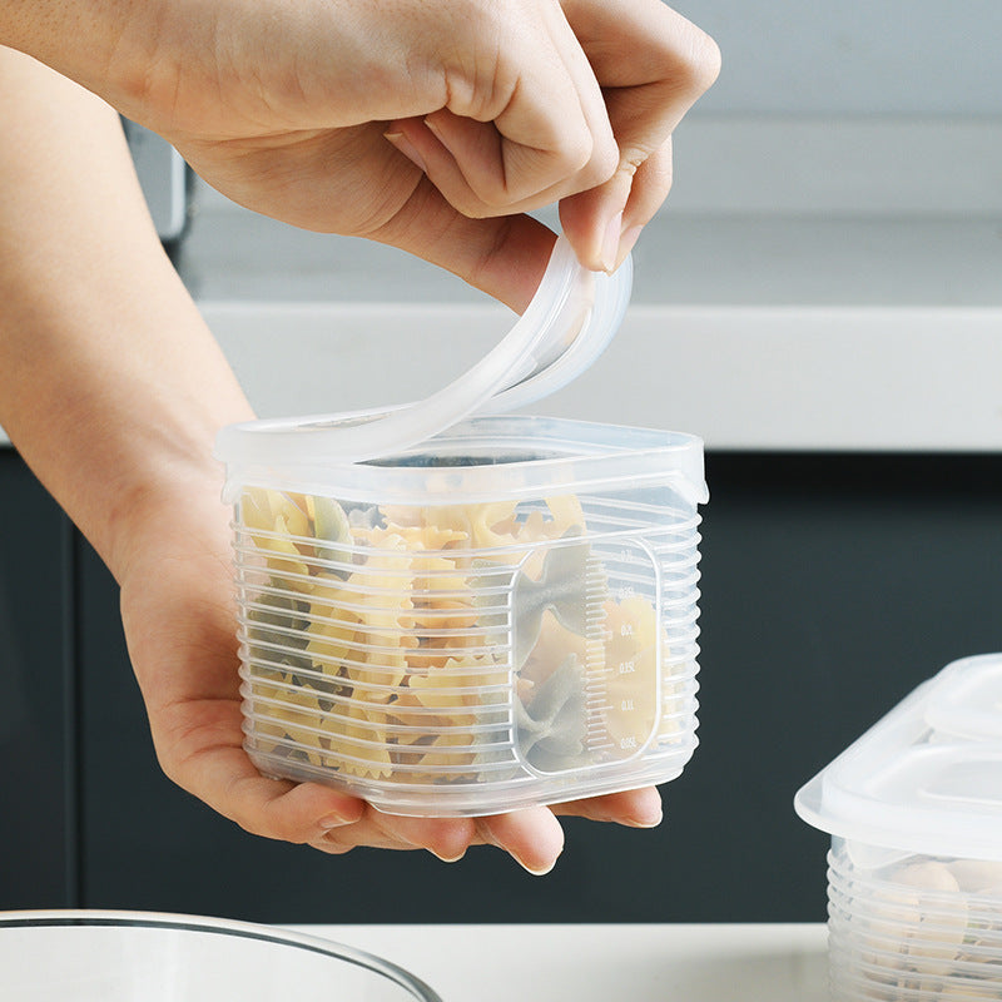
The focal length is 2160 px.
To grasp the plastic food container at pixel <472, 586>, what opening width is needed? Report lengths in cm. 11.5
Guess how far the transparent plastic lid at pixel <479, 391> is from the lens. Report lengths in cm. 43.5
